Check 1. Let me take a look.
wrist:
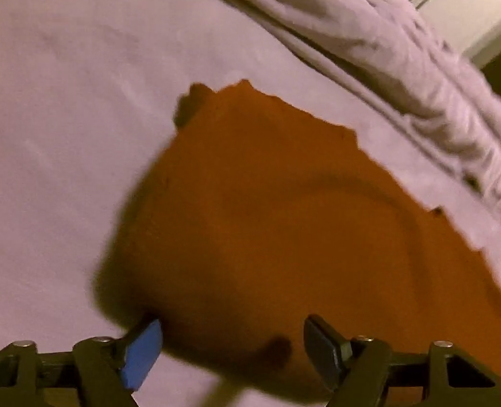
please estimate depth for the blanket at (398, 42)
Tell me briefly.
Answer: The depth is 19.9 inches.
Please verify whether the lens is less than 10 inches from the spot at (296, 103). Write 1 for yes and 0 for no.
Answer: 0
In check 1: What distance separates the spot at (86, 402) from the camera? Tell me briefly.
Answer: That's 2.5 inches.
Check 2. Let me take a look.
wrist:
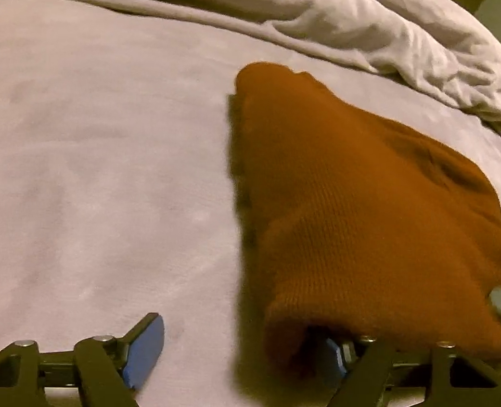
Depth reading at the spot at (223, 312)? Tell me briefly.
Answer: Maybe 6.7 inches.
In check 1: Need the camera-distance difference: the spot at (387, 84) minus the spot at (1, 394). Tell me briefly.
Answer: About 18.2 inches.
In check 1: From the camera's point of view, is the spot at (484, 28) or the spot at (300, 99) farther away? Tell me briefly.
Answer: I think the spot at (484, 28).
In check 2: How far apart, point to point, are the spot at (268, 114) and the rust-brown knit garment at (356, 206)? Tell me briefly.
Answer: ~3.8 inches
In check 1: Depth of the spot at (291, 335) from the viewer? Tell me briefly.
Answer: Roughly 6.2 inches from the viewpoint.
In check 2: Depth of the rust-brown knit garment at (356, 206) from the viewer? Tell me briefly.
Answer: Roughly 5.9 inches from the viewpoint.
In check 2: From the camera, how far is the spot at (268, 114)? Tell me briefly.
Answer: The spot at (268, 114) sits about 8.6 inches away.
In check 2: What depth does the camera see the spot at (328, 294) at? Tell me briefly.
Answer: The depth is 4.8 inches.
